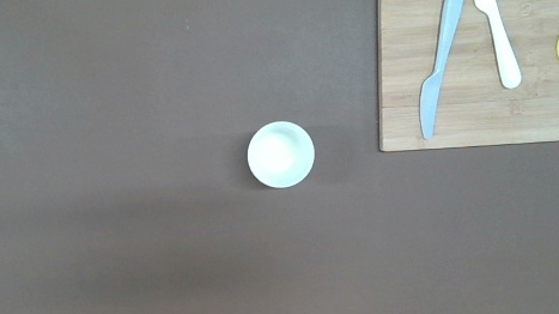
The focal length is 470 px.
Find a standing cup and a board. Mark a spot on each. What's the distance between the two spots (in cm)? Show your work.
Standing cup: at (280, 156), depth ≈ 56.5 cm
Board: at (542, 106), depth ≈ 58.2 cm
Gap across the image ≈ 34.1 cm
Depth gap = 58.2 − 56.5 = 1.7 cm
Total distance = √(gap across the image² + depth gap²) = √(34.1² + 1.7²) = 34.1 cm
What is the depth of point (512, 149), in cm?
59.9
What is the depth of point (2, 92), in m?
0.612
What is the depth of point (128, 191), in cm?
63.3
